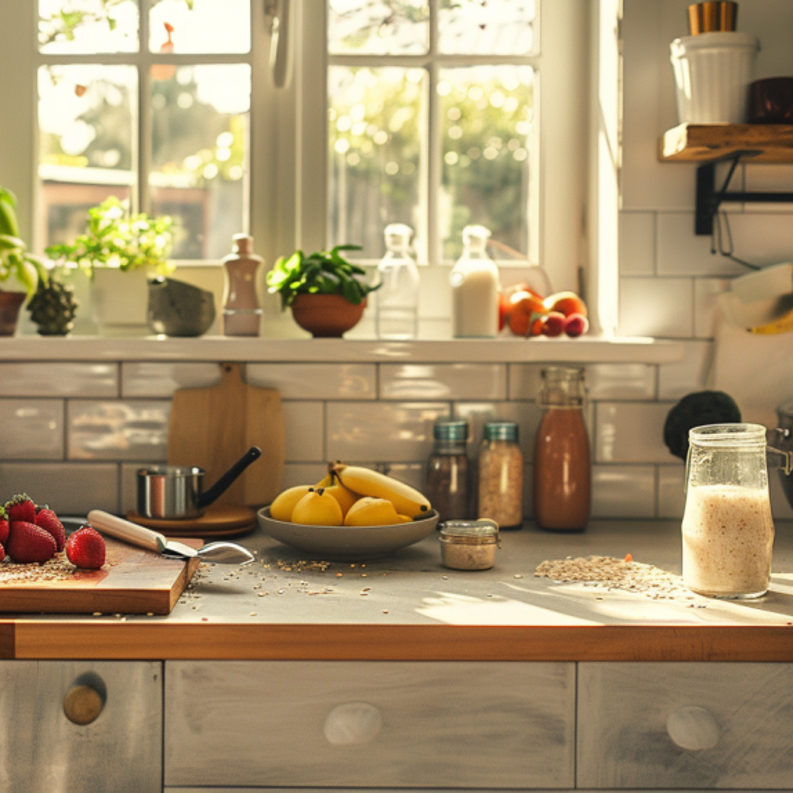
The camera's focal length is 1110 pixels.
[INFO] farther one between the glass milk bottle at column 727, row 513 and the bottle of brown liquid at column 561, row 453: bottle of brown liquid
